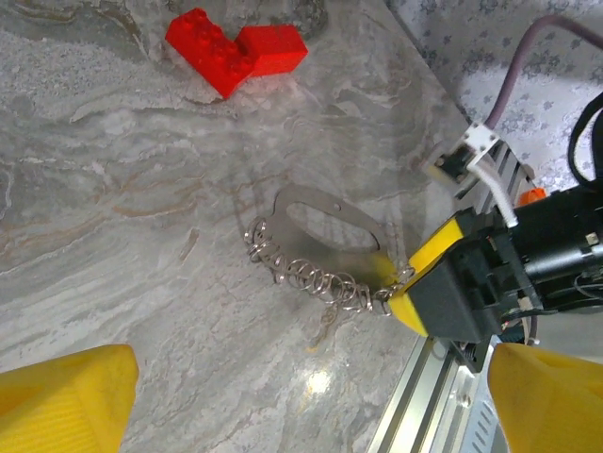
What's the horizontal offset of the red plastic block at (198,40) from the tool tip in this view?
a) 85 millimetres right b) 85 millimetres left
b)
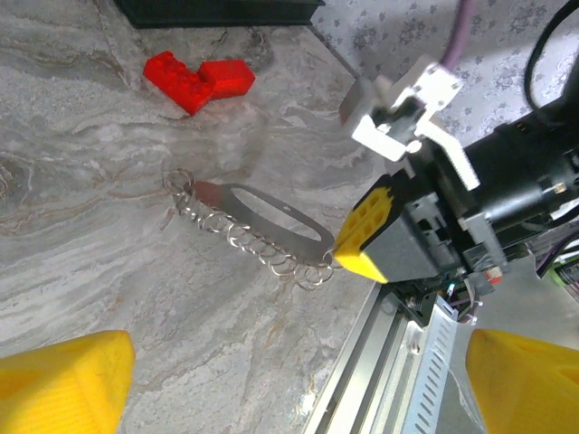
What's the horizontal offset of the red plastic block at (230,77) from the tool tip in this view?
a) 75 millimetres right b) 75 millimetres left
b)
